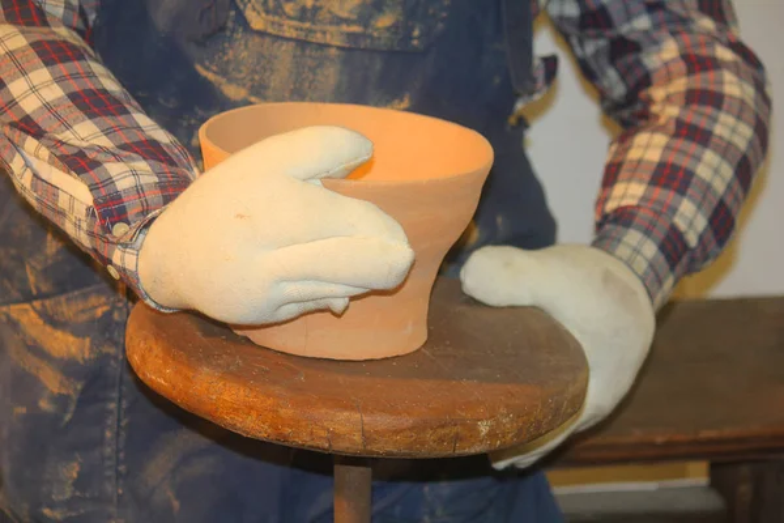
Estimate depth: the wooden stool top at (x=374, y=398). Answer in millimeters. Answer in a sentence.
From the lens, the wooden stool top at (x=374, y=398) is about 1005mm away.

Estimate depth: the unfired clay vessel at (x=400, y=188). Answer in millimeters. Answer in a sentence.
From the lens, the unfired clay vessel at (x=400, y=188) is about 1022mm away.

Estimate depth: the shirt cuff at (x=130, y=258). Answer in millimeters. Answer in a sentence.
From the lens, the shirt cuff at (x=130, y=258) is about 1058mm away.

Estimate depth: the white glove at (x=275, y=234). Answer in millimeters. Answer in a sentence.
From the lens, the white glove at (x=275, y=234) is about 973mm away.

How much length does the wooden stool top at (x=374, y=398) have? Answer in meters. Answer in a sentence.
The estimate for the length of the wooden stool top at (x=374, y=398) is 0.301m.

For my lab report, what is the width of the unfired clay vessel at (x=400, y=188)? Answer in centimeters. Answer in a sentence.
For the unfired clay vessel at (x=400, y=188), the width is 19.4cm.

